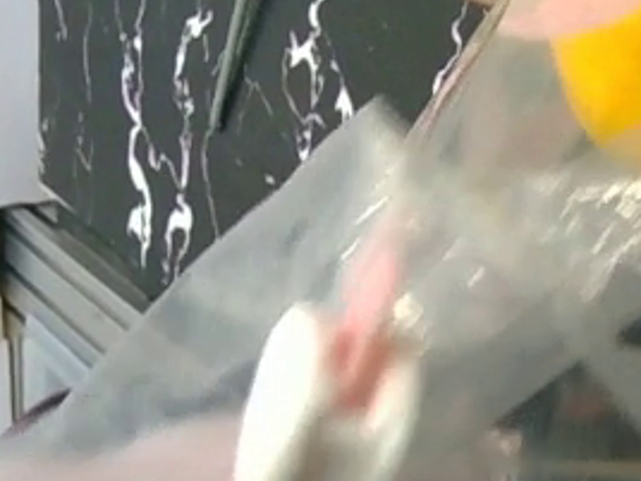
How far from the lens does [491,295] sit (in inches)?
4.37

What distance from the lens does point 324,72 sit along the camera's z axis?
0.464m

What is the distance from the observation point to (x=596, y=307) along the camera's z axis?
0.115m

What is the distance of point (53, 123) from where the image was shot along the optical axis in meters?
0.681

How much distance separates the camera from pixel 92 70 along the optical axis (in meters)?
0.628

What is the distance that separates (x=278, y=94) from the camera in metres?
0.494

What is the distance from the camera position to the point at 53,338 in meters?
0.740

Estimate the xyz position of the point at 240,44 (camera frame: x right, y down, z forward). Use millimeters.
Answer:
(-33, -88, 509)

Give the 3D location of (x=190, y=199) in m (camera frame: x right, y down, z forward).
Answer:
(-0.063, -0.019, 0.569)

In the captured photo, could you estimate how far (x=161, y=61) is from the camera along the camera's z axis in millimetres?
569

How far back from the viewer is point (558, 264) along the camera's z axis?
4.54 inches
